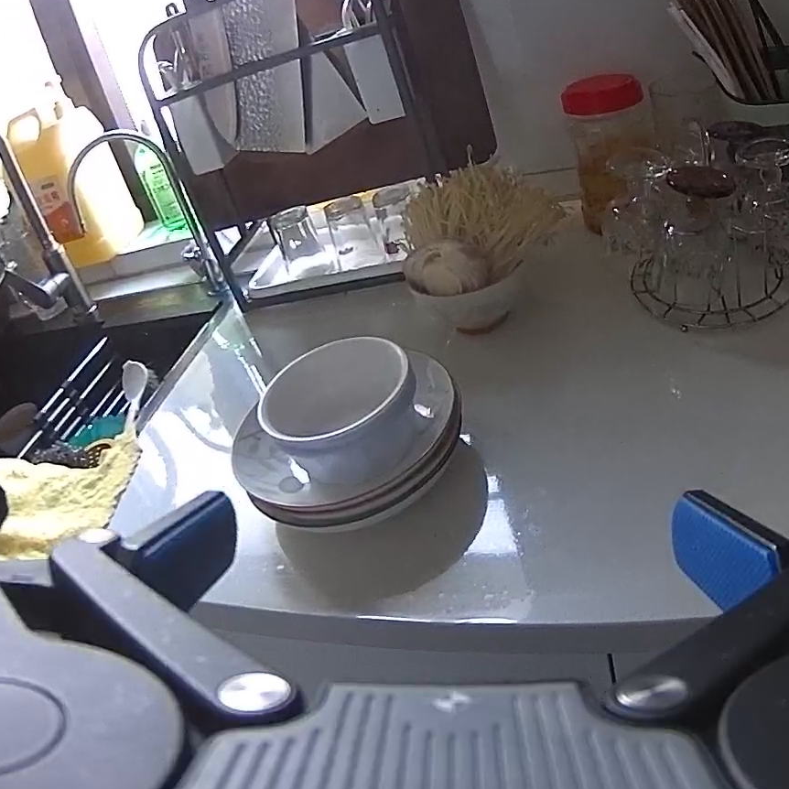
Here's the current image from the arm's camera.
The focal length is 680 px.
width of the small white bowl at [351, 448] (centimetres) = 11.1
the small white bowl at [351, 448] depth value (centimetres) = 45.3
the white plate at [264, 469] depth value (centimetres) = 51.0
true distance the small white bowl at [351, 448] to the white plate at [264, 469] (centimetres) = 10.2
